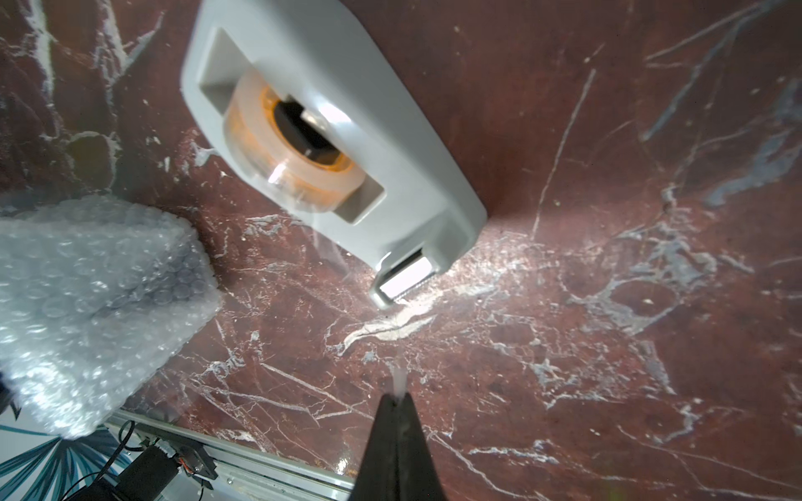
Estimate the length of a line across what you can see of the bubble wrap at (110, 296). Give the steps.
Real size ≈ 13.4 cm
Edge pixels: (110, 197), (110, 412)
Size in the image = 412 - 197 = 215 px
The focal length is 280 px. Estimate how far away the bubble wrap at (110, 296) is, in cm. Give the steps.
Distance from the camera = focal length * real size / size in the image = 280 * 13.4 / 215 = 17.5 cm
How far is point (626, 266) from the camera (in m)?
0.12
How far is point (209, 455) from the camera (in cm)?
43.0
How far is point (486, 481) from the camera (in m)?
0.21
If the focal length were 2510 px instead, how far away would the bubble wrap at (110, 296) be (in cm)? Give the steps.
Distance from the camera = focal length * real size / size in the image = 2510 * 13.4 / 215 = 156.4 cm
